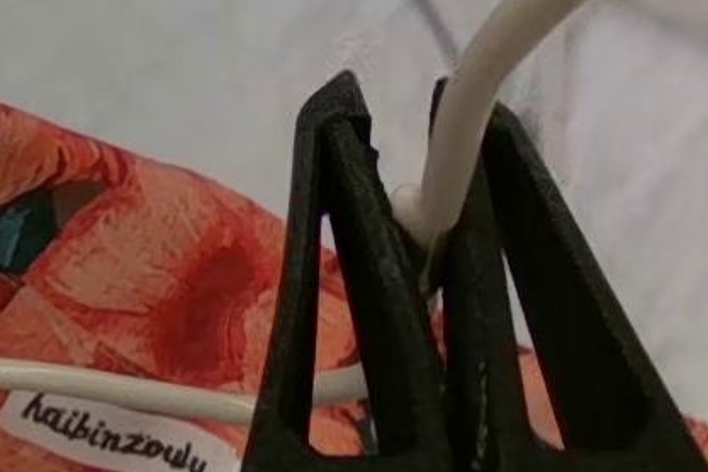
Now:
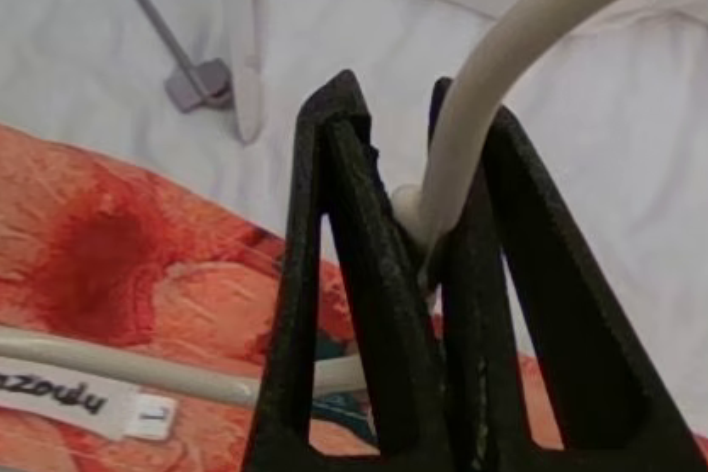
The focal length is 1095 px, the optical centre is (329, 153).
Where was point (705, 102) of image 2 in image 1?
out of view
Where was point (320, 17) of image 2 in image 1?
[629, 82]
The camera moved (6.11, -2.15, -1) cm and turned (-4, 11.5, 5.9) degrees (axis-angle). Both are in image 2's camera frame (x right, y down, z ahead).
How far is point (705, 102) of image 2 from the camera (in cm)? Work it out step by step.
Match in image 1: out of view, so can't triangulate
Depth by eye ~ 94.1 cm
